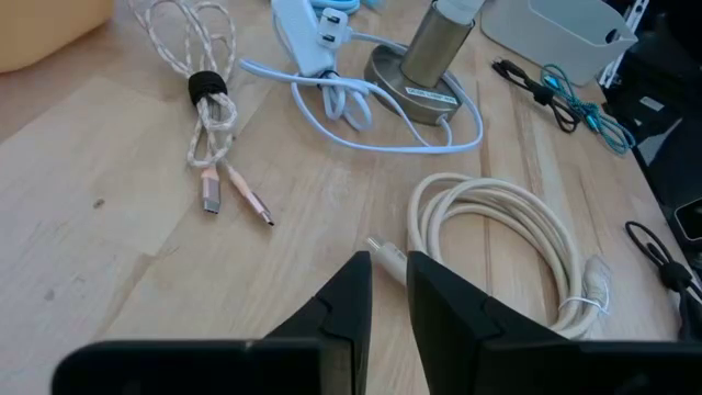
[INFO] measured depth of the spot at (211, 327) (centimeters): 17
